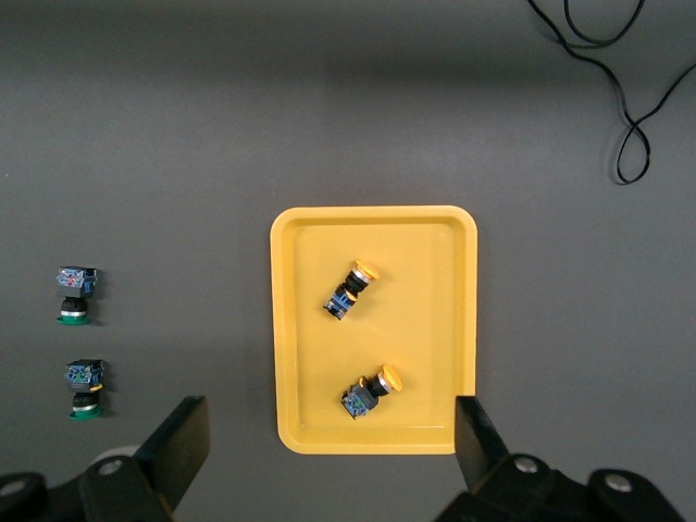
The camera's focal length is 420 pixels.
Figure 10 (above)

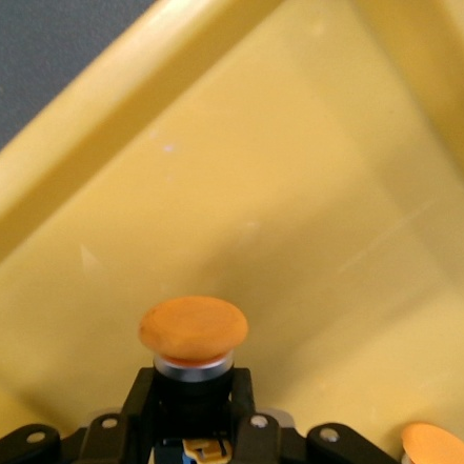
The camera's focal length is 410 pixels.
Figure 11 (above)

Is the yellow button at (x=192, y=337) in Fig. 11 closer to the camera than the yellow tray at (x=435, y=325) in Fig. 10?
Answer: Yes.
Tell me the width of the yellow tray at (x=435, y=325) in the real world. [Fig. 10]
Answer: 26.6 centimetres.
